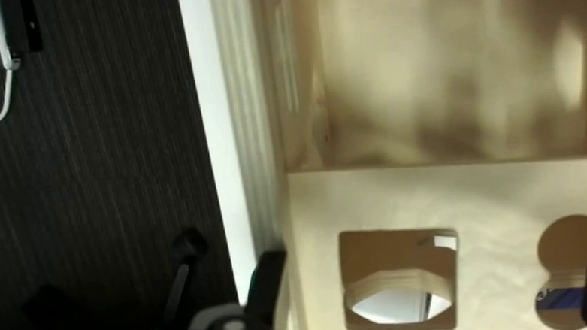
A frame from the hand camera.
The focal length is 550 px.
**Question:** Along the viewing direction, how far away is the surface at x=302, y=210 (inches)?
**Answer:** Approximately 6.3 in.

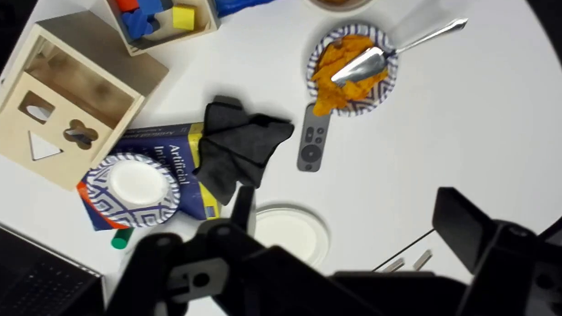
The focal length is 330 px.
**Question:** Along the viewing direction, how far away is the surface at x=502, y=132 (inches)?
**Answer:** Approximately 25.4 in.

